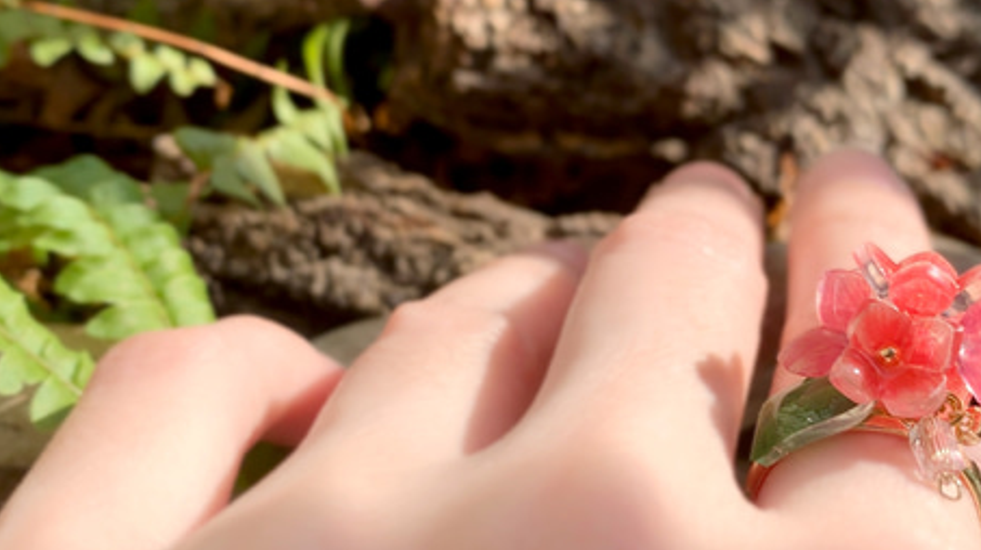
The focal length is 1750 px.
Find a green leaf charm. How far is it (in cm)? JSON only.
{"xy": [804, 418], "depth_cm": 17.9}
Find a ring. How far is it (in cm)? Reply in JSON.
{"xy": [906, 371], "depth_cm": 17.8}
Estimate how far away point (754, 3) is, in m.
0.300
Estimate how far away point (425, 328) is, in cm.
20.0
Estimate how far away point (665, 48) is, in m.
0.298
